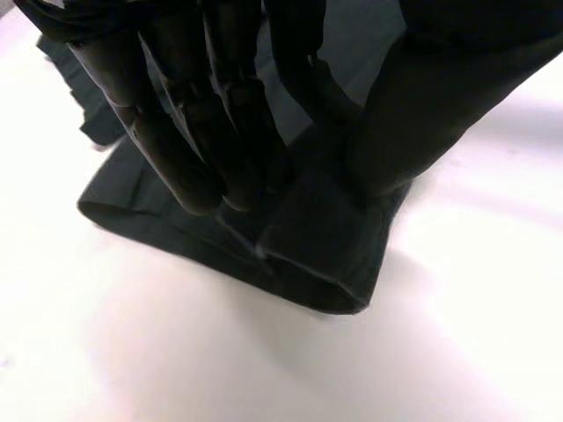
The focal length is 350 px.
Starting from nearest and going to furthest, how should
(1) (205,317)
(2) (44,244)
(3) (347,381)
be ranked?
(3) (347,381)
(1) (205,317)
(2) (44,244)

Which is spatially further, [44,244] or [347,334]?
[44,244]

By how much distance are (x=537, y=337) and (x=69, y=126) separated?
1.271ft

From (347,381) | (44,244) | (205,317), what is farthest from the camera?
(44,244)

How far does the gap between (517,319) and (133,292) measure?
20.1 cm

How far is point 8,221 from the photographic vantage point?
0.940 ft

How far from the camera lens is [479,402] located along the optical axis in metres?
0.14

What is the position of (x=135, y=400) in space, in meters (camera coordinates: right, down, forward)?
(-0.075, 0.096, 0.176)

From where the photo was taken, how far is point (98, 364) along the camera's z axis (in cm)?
19.3

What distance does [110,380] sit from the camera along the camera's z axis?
0.19 m

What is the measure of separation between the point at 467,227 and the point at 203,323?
5.66 inches

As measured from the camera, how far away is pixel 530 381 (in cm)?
13.4

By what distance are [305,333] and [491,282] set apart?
88 mm

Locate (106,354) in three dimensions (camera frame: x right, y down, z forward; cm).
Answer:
(-10.0, 8.0, 19.4)

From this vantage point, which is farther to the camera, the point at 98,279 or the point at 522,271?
the point at 98,279

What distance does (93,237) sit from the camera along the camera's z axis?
0.798 feet

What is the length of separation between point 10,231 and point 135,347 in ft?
0.58

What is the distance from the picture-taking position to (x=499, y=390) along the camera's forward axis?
0.14 metres

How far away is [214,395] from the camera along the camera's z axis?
16.6 centimetres

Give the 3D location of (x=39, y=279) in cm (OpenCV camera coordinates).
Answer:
(-17.1, 4.6, 24.0)

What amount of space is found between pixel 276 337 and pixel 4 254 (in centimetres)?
23.6

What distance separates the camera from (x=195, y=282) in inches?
7.84

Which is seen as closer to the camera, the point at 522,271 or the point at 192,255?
the point at 522,271
